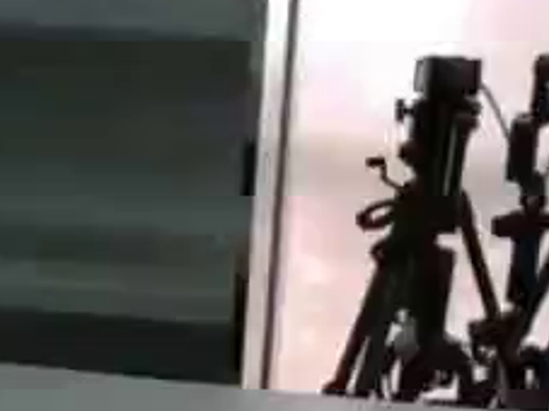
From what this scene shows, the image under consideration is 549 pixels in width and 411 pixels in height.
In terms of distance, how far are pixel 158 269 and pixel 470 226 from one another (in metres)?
0.448

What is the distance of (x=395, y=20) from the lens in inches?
60.55

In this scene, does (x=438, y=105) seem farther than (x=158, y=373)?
No

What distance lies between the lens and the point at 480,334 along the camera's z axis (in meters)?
1.141

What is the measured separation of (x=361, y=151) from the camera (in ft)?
5.051

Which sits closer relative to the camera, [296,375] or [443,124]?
[443,124]

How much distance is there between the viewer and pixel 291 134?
148.9 cm

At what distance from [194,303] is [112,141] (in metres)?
0.462

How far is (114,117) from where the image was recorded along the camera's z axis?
139.5 cm

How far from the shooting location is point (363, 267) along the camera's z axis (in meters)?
1.543

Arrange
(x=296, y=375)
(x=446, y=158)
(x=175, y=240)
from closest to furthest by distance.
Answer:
(x=446, y=158)
(x=175, y=240)
(x=296, y=375)

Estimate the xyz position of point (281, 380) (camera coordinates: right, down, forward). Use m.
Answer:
(0.014, 0.344, 1.543)

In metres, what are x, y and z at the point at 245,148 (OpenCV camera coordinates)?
(-0.032, -0.061, 0.918)

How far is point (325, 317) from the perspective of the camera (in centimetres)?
154.1

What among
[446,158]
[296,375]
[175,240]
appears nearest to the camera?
[446,158]

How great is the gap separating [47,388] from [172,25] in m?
0.595

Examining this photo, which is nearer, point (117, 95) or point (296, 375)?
point (117, 95)

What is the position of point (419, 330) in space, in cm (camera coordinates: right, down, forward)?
(19.2, 16.5, 104.9)

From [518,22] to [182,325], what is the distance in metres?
0.837

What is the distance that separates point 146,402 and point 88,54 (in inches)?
38.37

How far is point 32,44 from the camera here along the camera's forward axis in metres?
1.393

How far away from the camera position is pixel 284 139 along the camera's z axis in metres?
1.451
